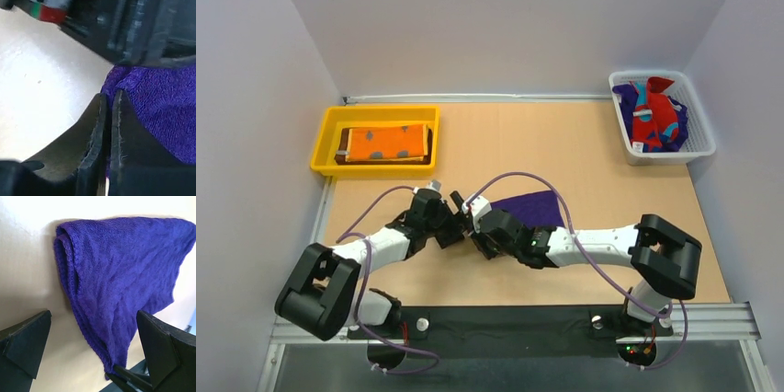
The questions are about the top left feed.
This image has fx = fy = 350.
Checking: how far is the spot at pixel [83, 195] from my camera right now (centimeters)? About 5.7 cm.
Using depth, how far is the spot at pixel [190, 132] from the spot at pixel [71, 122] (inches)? About 2.8 in.
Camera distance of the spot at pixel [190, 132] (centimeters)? About 19.2 cm.
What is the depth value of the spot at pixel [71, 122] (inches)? About 8.4 in.
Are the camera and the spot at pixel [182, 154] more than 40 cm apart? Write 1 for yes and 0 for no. 0
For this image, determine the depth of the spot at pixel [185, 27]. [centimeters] About 10.7 cm.
